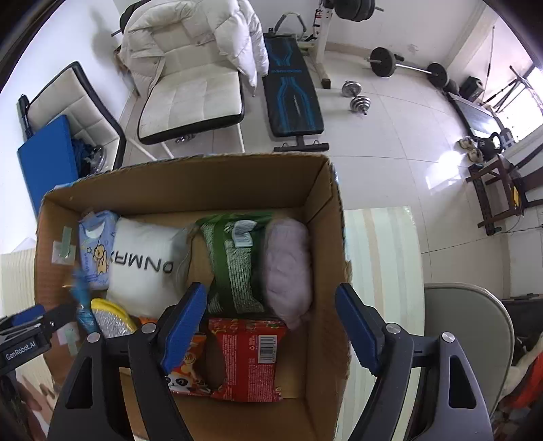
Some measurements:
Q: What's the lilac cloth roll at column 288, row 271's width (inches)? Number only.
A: 1.8
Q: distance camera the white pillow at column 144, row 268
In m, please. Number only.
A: 0.170
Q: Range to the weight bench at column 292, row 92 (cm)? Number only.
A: 96.6
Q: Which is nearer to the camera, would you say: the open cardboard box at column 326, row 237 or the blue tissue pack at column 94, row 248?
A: open cardboard box
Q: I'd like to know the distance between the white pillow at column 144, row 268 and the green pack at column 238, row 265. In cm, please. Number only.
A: 9.1
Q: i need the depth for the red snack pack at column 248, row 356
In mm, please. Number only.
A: 175
